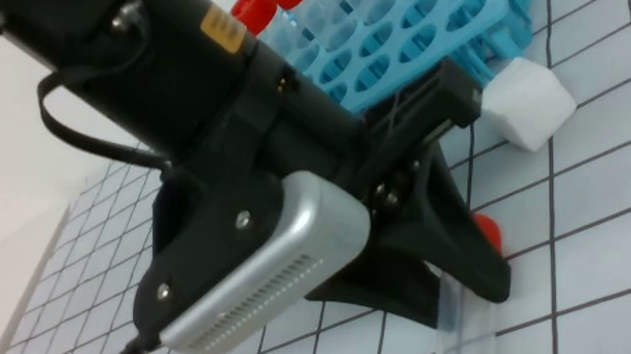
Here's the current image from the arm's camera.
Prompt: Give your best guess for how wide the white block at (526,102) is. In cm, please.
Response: 3.7

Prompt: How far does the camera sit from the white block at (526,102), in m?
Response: 0.392

